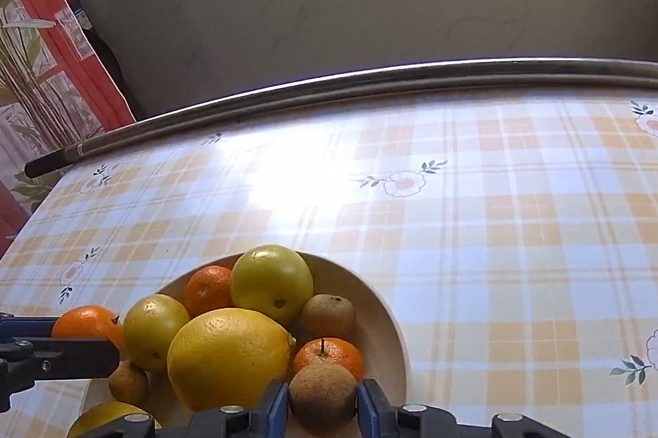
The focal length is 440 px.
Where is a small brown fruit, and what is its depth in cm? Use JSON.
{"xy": [323, 388], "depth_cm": 13.7}
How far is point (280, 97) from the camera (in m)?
0.444
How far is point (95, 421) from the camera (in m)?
0.192
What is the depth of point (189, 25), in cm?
133.3
